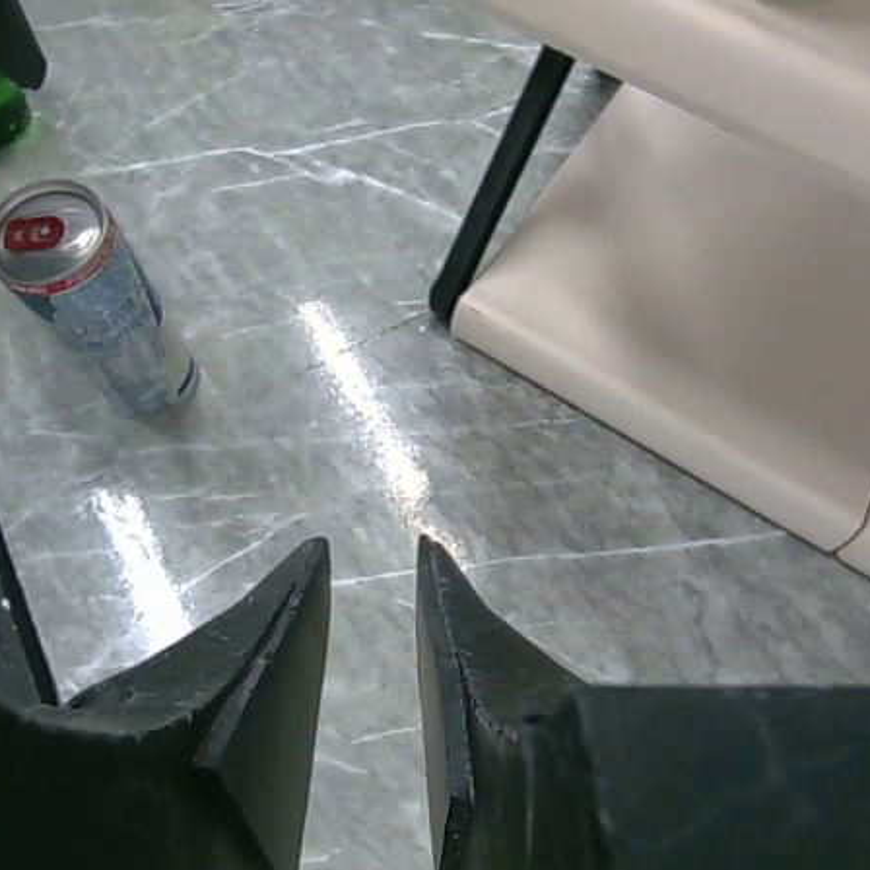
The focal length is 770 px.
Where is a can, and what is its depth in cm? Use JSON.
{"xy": [57, 247], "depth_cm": 30.6}
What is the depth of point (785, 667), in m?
0.368
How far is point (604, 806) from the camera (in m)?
0.031
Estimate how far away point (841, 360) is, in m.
0.396
